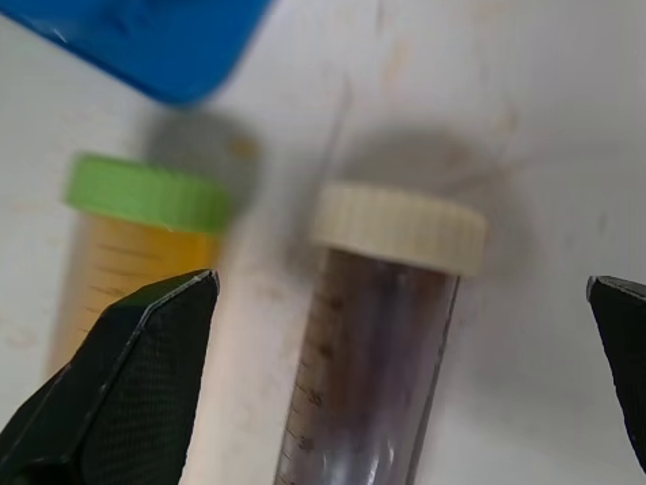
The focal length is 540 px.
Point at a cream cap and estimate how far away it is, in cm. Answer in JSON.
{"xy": [392, 226], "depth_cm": 10.5}
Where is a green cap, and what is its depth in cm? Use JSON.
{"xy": [109, 186], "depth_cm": 11.7}
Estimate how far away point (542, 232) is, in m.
0.124
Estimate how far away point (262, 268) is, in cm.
13.7
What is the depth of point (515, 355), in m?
0.122
